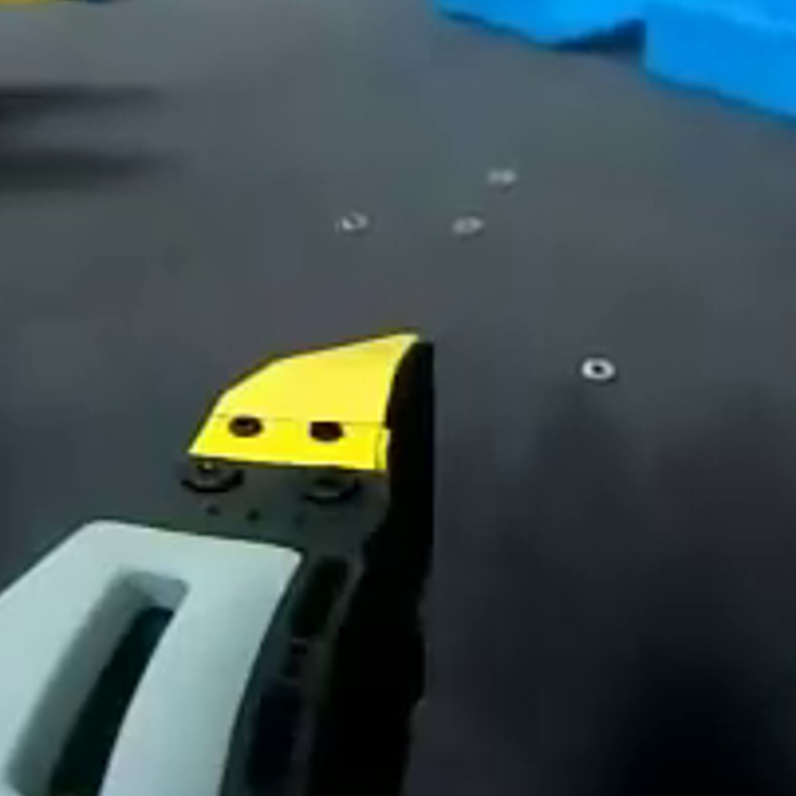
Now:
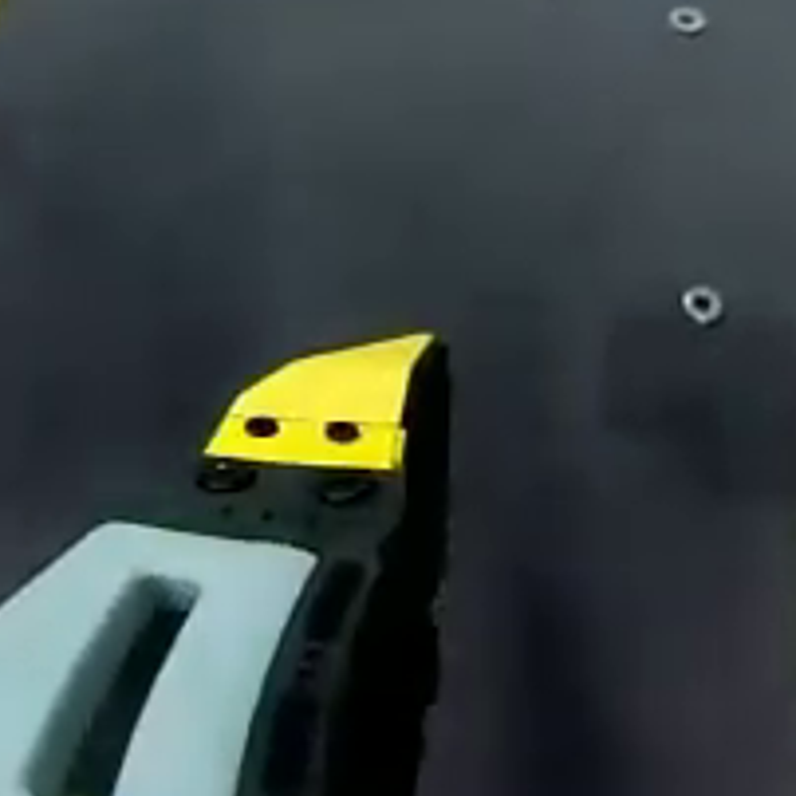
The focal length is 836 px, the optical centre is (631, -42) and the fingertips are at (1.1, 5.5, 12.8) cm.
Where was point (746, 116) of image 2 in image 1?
[549, 265]
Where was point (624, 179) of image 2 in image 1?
[488, 325]
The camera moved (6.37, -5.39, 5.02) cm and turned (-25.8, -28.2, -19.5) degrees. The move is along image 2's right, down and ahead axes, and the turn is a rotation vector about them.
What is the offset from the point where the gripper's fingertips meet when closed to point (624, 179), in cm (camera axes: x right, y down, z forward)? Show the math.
Same point in image 1: (488, 325)
Lens distortion: too large to triangulate
Depth by eye ≈ 20.1 cm
Right of the camera = (x − centre x) × depth ÷ focal length = (624 − 631) × 20.1 ÷ 836 = -0.2 cm
Down from the camera = (y − centre y) × depth ÷ focal length = (179 − (-42)) × 20.1 ÷ 836 = 5.3 cm
From the fingertips = (right, down, depth) − fingertips = (-0.2, 5.3, 20.1) − (1.1, 5.5, 12.8) = (-1.3, -0.2, 7.3) cm
Between the fingers? no
